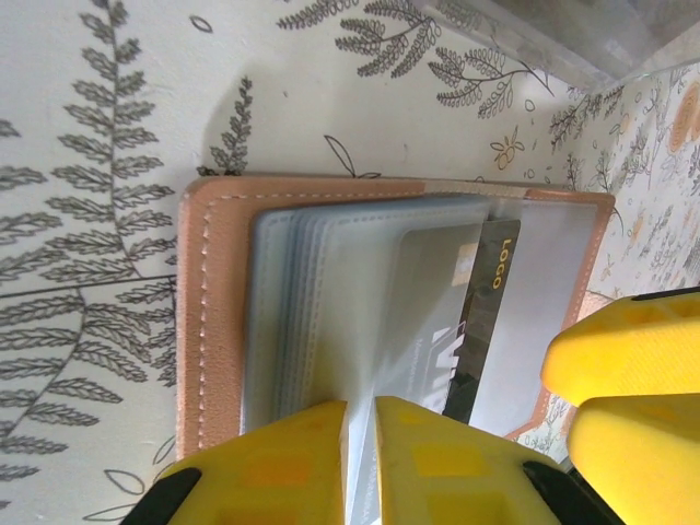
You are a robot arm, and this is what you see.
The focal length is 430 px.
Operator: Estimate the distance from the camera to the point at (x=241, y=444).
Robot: It's 2.8 inches away.
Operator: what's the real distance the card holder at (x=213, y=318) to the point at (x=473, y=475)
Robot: Just about 1.9 inches.
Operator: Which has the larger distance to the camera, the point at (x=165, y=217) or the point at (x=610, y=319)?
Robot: The point at (x=610, y=319), by depth.
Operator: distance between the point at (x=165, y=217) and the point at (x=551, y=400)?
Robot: Estimated: 10.0 inches.
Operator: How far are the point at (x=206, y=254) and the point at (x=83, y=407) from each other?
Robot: Roughly 1.3 inches.
